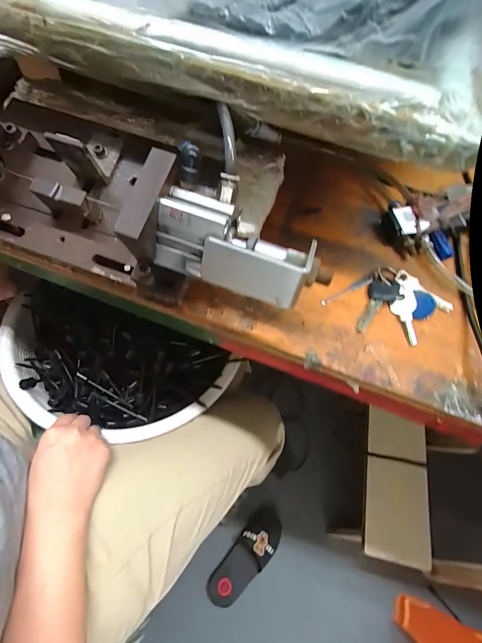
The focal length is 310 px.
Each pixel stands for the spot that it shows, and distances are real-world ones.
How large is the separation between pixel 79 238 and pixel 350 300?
0.881ft

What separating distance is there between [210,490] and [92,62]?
1.410 feet

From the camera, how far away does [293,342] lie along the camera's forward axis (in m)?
0.29

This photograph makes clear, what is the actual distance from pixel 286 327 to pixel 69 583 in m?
0.27

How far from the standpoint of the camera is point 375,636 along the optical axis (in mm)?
766

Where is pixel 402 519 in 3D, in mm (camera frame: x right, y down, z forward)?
(362, 443, 703)

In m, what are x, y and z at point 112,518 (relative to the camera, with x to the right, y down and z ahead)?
(-0.128, 0.196, 0.309)

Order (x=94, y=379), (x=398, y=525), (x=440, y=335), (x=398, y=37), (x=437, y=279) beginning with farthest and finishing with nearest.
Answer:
(x=398, y=525) → (x=94, y=379) → (x=437, y=279) → (x=440, y=335) → (x=398, y=37)

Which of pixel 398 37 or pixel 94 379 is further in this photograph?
pixel 94 379

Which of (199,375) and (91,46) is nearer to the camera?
(91,46)

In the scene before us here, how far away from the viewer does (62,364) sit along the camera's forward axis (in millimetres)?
435

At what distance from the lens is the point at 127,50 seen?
241 mm

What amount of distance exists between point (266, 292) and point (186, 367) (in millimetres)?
268

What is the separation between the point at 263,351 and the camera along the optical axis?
30.4cm

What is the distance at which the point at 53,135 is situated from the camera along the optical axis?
0.853 feet

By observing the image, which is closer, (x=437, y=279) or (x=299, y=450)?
(x=437, y=279)

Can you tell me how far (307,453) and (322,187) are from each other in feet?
2.47

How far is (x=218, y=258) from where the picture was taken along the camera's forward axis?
0.753 feet

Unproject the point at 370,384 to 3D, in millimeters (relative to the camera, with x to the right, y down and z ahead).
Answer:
(115, 56, 279)

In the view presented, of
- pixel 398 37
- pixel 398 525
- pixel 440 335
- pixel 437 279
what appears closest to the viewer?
pixel 398 37

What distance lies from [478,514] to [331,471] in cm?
46.0

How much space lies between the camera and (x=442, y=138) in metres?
0.22

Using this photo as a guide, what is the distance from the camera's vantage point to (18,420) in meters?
0.40
